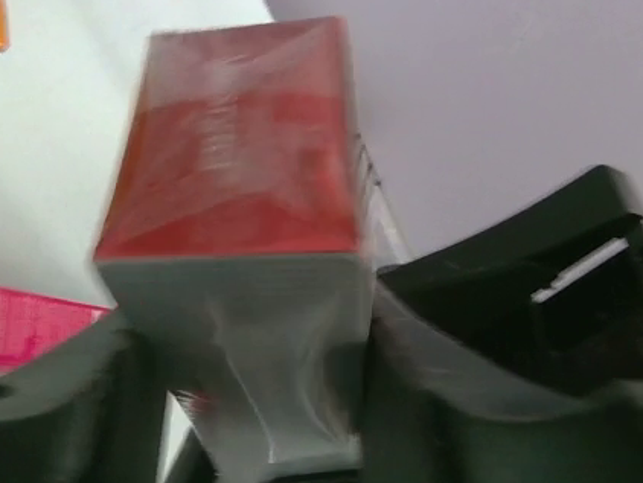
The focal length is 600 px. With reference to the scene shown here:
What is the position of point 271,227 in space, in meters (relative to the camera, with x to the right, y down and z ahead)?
(-0.007, -0.002, 0.084)

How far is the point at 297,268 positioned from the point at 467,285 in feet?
0.423

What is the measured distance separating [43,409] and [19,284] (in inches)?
10.70

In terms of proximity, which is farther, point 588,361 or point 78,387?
point 588,361

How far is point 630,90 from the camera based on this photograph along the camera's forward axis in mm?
698

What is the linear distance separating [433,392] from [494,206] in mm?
780

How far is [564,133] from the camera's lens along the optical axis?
0.743 metres

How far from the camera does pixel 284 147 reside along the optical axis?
0.303ft

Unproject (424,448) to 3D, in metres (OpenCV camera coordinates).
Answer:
(0.012, 0.025, 0.075)

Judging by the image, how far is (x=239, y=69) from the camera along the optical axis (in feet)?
0.336

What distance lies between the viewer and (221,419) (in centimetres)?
13.0

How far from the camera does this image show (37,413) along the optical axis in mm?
61

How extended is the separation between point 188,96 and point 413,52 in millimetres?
670

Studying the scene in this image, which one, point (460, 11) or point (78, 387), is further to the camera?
point (460, 11)

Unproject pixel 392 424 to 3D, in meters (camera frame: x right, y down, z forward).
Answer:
(0.011, 0.028, 0.093)

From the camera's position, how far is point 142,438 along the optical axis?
0.105 meters

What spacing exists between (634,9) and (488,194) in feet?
0.890

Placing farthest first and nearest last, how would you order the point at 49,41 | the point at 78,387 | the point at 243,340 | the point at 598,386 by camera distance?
the point at 49,41, the point at 598,386, the point at 243,340, the point at 78,387

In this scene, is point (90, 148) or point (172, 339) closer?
point (172, 339)

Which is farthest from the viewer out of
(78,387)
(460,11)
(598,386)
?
(460,11)

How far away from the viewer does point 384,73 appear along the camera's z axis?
74.5 cm

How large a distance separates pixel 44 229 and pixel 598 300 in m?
0.276

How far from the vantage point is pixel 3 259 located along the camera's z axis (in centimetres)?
29.7
